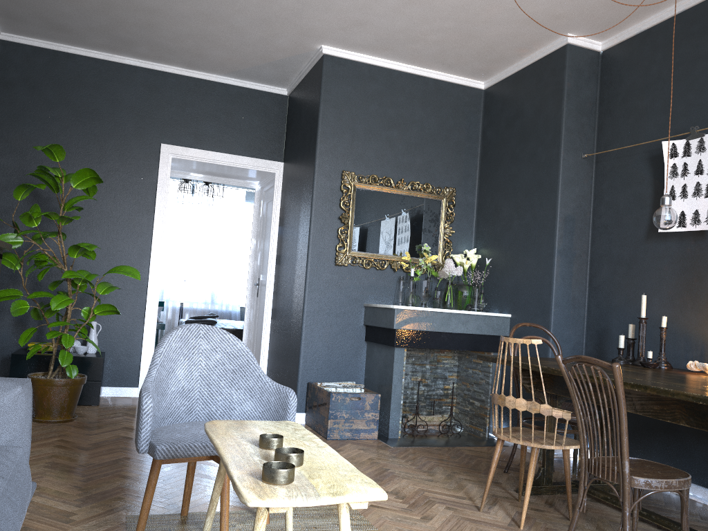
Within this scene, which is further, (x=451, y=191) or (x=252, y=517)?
(x=451, y=191)

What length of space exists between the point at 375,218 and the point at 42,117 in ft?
9.75

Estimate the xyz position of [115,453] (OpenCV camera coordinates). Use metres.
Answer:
(-1.36, 1.02, 3.49)

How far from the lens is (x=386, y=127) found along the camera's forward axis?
5.11 m

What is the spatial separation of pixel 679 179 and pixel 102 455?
12.2 feet

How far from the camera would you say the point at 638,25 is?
417 centimetres

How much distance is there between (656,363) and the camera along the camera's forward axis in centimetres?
339

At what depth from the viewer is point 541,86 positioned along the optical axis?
15.3 feet

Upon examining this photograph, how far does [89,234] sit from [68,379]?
165 cm

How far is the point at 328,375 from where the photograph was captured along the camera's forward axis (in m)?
4.88

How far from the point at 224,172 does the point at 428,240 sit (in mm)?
2427

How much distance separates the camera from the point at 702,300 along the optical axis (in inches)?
140

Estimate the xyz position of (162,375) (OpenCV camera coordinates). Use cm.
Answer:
(-76, 40, 245)

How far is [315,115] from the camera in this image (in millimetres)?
5003

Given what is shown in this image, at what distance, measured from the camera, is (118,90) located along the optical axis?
17.9ft

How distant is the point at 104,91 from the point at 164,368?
384 cm

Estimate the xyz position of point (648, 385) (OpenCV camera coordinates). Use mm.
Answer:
(1112, 416, 2317)

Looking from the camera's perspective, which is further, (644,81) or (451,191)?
(451,191)

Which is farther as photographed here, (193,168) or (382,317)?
(193,168)

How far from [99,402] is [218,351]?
2695 mm

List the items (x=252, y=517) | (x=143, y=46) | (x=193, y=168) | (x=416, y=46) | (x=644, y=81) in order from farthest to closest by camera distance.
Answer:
1. (x=193, y=168)
2. (x=143, y=46)
3. (x=416, y=46)
4. (x=644, y=81)
5. (x=252, y=517)

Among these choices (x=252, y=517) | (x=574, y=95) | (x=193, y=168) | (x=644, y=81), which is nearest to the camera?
(x=252, y=517)

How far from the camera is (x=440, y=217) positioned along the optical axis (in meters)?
5.24
